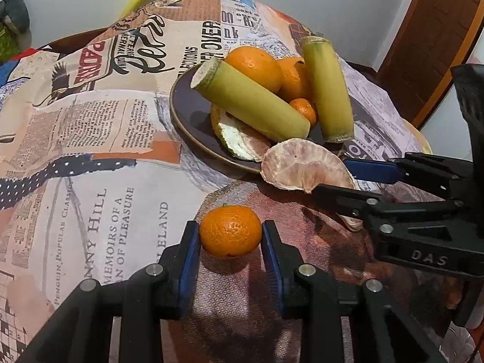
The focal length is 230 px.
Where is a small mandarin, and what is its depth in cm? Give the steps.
Position in the image: (230, 231)
Endpoints: (199, 231), (261, 231)
Size in the image = 261 - 199 = 62 px
Real size ≈ 3.1 cm
Depth = focal length × real size / size in the image = 230 × 3.1 / 62 = 11.5 cm
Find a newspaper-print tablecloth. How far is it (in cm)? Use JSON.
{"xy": [85, 154], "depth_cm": 16.2}
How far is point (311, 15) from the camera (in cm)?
136.0
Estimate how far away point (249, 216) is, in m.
0.113
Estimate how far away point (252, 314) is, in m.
0.117
